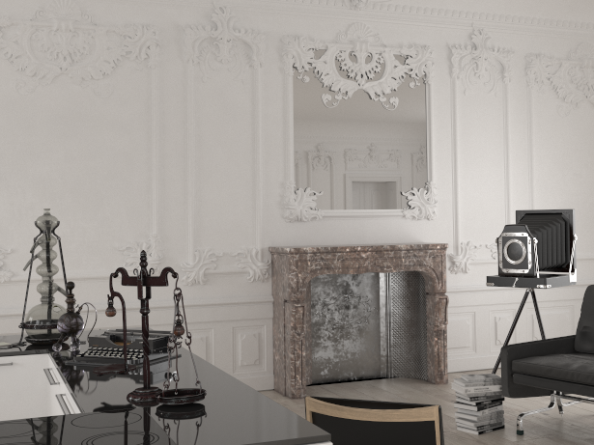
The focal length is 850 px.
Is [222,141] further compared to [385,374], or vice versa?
[385,374]

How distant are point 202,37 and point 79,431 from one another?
5317 millimetres

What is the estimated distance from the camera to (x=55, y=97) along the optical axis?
22.5 ft

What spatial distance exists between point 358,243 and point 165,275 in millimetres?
5070

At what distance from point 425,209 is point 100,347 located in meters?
4.78

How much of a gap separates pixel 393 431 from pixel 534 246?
3.39m

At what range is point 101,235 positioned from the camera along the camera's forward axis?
275 inches

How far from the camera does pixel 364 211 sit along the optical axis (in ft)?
25.5

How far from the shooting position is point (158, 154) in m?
7.13

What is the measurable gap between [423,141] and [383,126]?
17.1 inches

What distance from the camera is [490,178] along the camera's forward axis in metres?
8.25

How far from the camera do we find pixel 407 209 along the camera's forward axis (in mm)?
7910

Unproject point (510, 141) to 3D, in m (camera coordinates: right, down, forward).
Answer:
(2.11, -0.80, 8.32)

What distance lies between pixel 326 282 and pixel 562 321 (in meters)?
2.56

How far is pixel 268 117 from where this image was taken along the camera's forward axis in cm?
747

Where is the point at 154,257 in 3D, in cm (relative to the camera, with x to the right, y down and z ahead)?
(-117, 28, 709)

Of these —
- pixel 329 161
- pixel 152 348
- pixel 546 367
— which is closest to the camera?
pixel 152 348

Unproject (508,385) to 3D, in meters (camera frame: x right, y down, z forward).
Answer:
(1.43, 1.10, 5.75)

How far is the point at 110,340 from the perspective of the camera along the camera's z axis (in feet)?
12.1

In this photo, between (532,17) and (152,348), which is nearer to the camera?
(152,348)

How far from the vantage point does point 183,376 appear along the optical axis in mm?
3219

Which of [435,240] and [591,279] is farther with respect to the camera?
[591,279]

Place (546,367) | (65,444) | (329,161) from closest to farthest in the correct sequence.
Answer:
(65,444)
(546,367)
(329,161)
